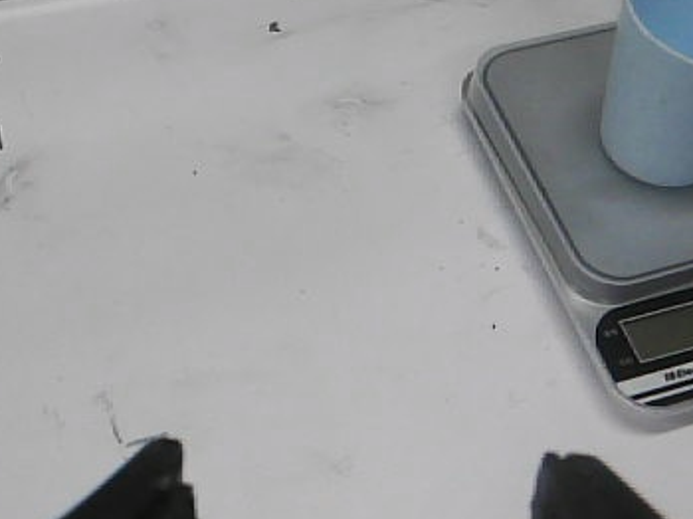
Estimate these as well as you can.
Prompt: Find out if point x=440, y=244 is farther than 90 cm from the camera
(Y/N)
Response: N

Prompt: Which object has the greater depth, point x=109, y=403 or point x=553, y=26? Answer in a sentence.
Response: Checking point x=109, y=403 against point x=553, y=26, the farther from the camera turns out to be point x=553, y=26.

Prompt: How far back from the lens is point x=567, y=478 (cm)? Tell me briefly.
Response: The camera depth at point x=567, y=478 is 10.9 cm.

